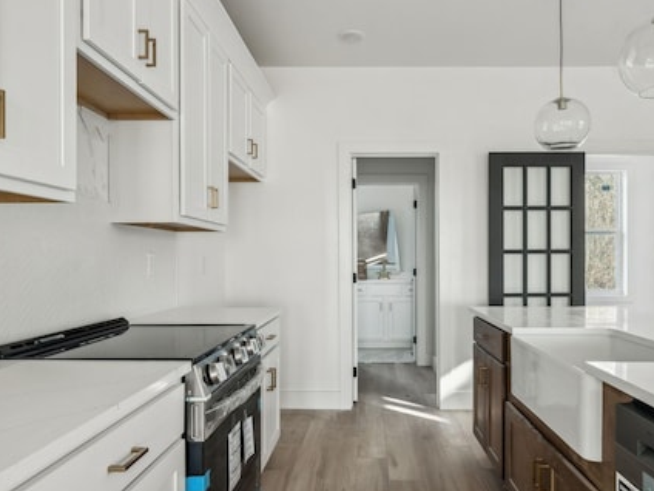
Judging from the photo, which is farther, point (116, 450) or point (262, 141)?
point (262, 141)

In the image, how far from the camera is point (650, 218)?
5497 mm

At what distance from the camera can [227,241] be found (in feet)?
13.4

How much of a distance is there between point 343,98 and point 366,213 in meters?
2.96

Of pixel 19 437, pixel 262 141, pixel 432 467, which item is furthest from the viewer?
pixel 262 141

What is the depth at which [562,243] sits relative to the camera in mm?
3901

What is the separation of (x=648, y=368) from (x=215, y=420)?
1.27 meters

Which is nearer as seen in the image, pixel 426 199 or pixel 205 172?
pixel 205 172

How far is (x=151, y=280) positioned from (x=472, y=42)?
271cm

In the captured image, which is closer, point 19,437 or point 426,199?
point 19,437

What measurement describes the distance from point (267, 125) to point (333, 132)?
536 mm

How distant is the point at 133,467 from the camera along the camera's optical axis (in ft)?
3.70

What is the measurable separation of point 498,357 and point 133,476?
74.1 inches

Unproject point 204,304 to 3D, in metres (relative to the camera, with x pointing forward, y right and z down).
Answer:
(3.52, -0.85, 0.42)

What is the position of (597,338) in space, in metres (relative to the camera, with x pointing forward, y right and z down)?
(2.25, 1.29, 0.45)

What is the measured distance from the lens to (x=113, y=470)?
1033 millimetres

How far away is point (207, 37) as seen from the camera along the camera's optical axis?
8.09 ft

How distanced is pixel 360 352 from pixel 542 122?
438cm

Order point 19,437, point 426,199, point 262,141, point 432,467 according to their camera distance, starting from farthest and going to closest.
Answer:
point 426,199 → point 262,141 → point 432,467 → point 19,437

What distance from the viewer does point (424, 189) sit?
5601mm

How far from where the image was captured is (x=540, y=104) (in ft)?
12.9

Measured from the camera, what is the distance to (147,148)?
6.98ft

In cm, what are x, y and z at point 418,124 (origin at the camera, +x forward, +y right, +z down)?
(401, 76, -98)
